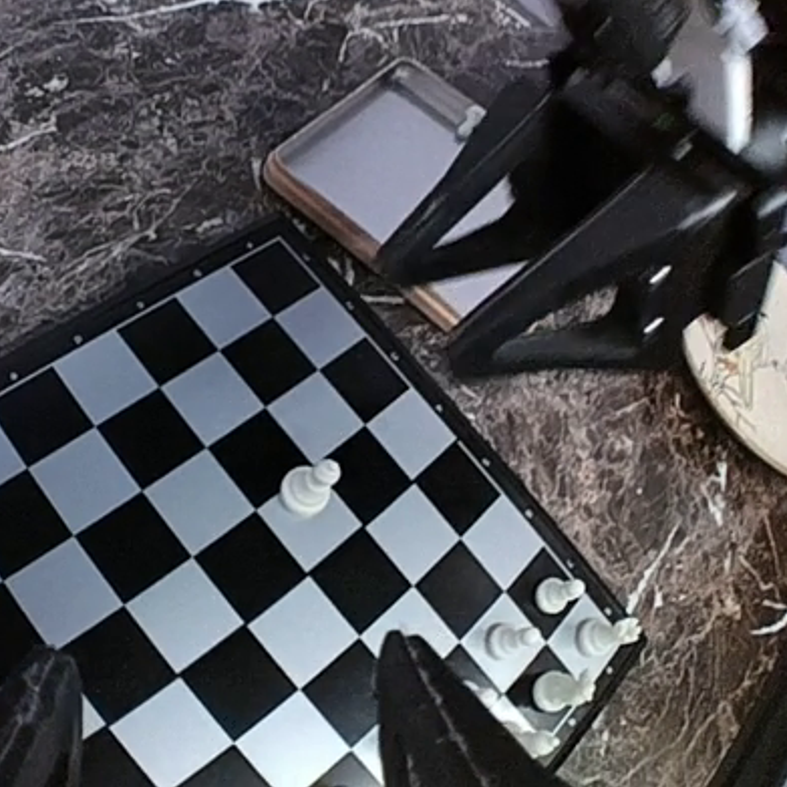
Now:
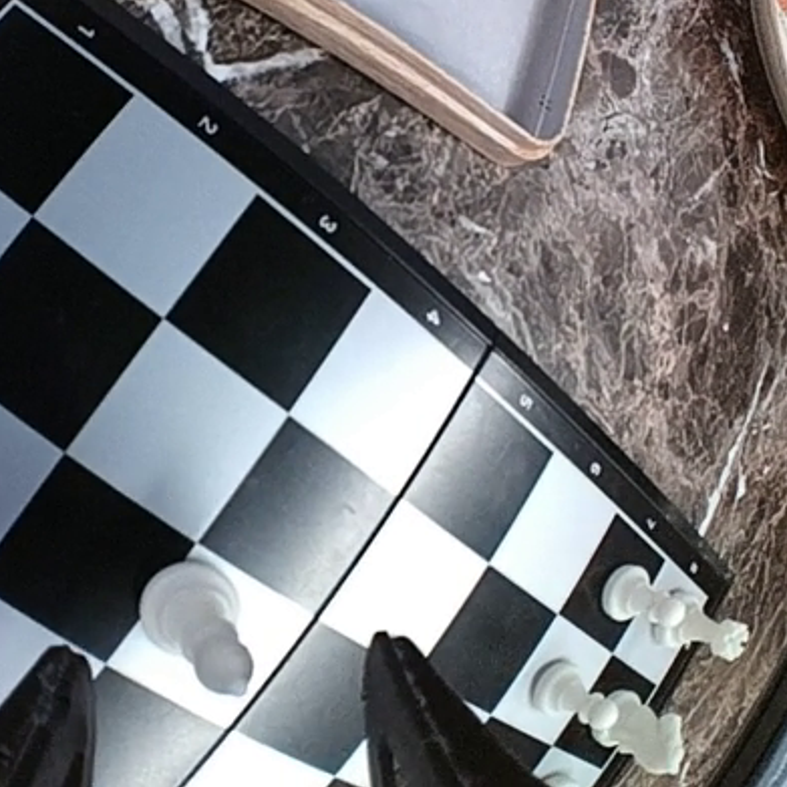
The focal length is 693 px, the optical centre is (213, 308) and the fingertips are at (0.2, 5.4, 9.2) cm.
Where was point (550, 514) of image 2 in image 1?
[498, 529]
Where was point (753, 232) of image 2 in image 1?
[666, 443]
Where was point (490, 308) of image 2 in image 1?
[474, 427]
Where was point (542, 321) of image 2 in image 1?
[504, 447]
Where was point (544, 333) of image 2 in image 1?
[505, 453]
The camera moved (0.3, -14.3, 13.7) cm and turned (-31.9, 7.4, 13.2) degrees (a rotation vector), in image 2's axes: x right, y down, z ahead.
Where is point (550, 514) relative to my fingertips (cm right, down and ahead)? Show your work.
Match in image 1: (498, 529)
Lens distortion: large, but it has little effect on this depth
Corrected for the turn = (498, 529) rotated by (31.9, -7.4, -13.2) degrees = (395, 75)
Parallax in y = 75 - 514 = -439 px
Pixels from centre = 75 - 308 = -233 px
Depth = (focal length * move down - pixels from centre * move ahead) / parallax = (693 * (-14.3) - (-233) * 13.7) / (-439) = (-9909.9 - (-3192.1)) / (-439) = -6717.8 / (-439) = 15.3 cm
Right of the camera ≈ 8.4 cm
Down from the camera ≈ 5.1 cm
Offset = (right, down, depth) - fingertips = (8.4, 5.1, 15.3) - (0.2, 5.4, 9.2) = (8.2, -0.3, 6.1) cm
Would the fingertips close on that exact spot? no
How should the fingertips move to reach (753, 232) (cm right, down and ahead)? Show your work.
Match in image 1: (666, 443)
Lens distortion: too large to triangulate
Depth by eye ≈ 20.2 cm
Right of the camera ≈ 20.1 cm
Down from the camera ≈ -2.8 cm
Offset = (right, down, depth) - fingertips = (20.1, -2.8, 20.2) - (0.2, 5.4, 9.2) = (19.9, -8.2, 11.0) cm
Would the fingertips close on that exact spot? no
